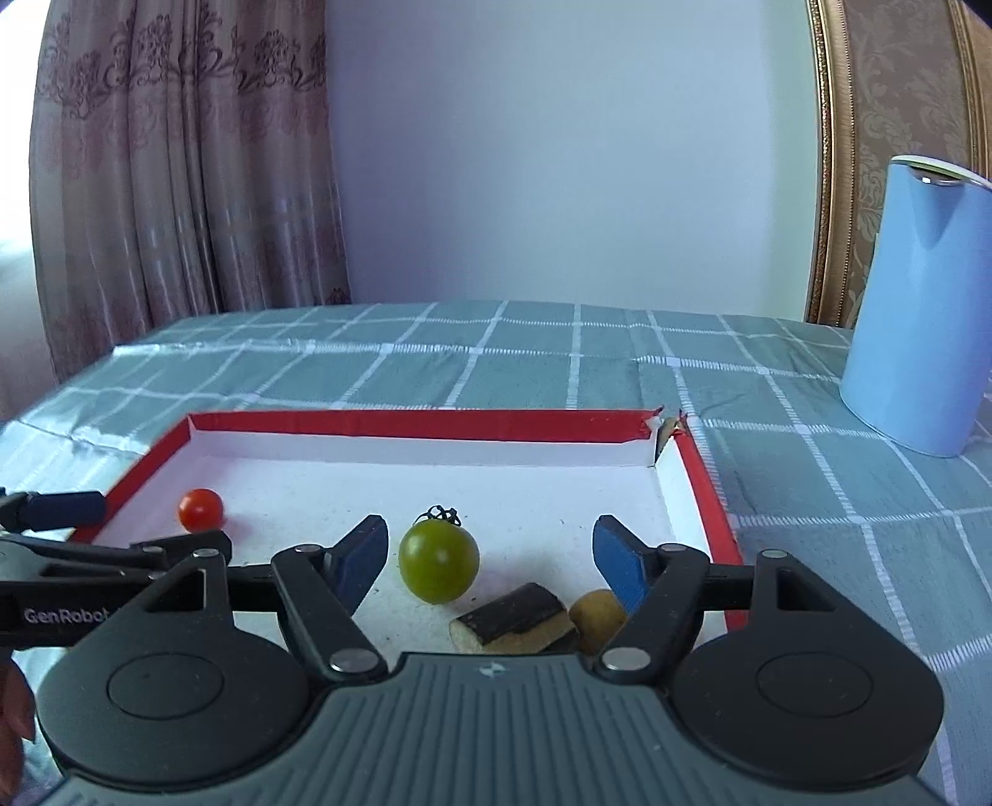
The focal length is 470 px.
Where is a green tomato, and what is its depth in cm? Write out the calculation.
Location: (440, 560)
Edges: (414, 523), (461, 595)
Size in the image = sqrt((461 - 414)^2 + (595 - 523)^2) = 86 px
Physical size ≈ 3.5 cm
Distance = focal length * physical size / size in the image = 470 * 3.5 / 86 = 19.1 cm
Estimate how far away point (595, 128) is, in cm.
85.0
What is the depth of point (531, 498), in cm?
24.2
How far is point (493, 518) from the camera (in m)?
0.231
